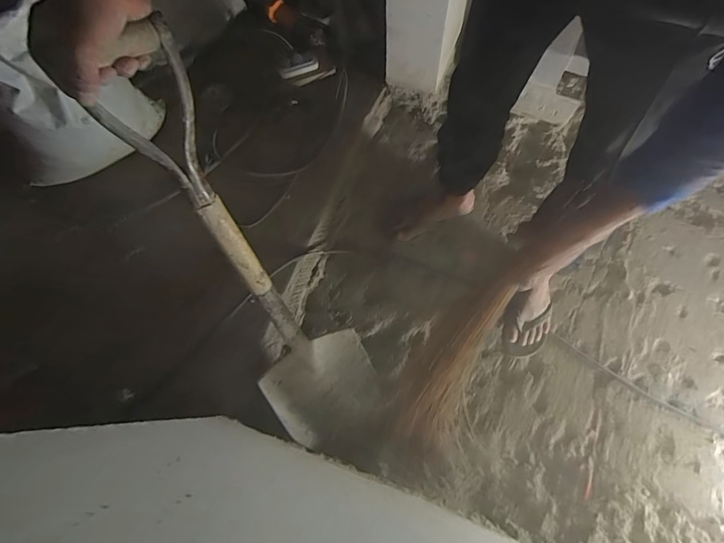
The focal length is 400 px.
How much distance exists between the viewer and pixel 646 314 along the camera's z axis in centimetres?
98.2

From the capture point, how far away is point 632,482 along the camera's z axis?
0.869 metres

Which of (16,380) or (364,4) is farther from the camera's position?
(364,4)

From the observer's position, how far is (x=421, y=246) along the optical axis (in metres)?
1.075

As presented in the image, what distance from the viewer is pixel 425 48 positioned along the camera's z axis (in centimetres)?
99.7

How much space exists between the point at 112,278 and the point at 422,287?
808mm

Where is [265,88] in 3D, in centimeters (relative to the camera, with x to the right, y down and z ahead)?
(-33.8, -65.4, 141.3)

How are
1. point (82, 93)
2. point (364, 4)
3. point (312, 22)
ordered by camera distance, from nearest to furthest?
point (82, 93), point (364, 4), point (312, 22)

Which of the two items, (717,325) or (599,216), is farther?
(717,325)

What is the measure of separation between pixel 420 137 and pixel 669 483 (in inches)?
42.33

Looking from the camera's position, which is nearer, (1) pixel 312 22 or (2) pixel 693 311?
(2) pixel 693 311

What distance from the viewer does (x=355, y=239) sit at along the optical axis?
108.8 centimetres

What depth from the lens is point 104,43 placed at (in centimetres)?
39.1

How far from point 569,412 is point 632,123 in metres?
0.674

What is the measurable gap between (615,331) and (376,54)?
1.032m

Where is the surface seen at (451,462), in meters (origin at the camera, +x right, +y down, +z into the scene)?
(0.204, 0.429, 0.902)

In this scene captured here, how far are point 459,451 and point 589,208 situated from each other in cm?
65.9

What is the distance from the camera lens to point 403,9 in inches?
36.29

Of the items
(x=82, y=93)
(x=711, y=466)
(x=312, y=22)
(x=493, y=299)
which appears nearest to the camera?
(x=82, y=93)

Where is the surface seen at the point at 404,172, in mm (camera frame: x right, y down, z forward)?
(130, -298, 1168)

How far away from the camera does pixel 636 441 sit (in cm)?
89.6

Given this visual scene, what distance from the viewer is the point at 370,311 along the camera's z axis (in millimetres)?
1025

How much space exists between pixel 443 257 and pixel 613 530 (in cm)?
71.3
